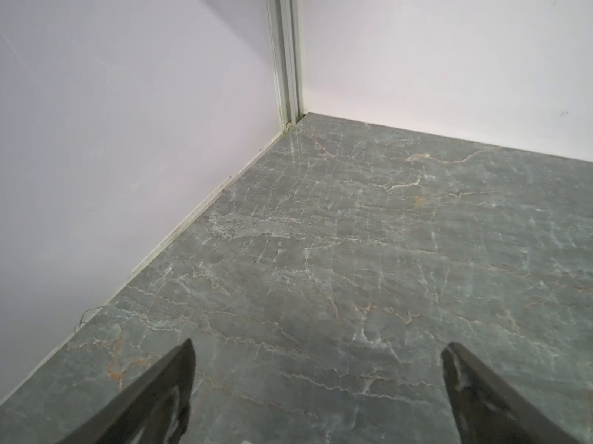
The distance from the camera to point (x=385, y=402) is 0.157 meters.
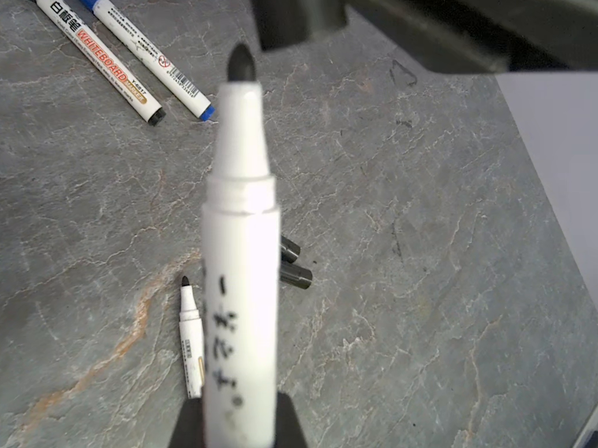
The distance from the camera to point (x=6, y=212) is 0.185 meters.
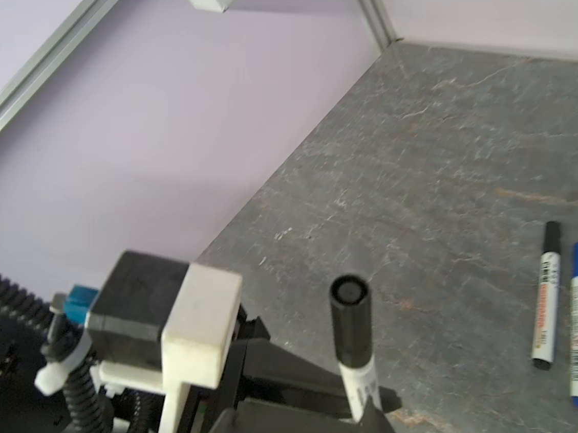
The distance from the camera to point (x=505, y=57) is 0.512 meters.
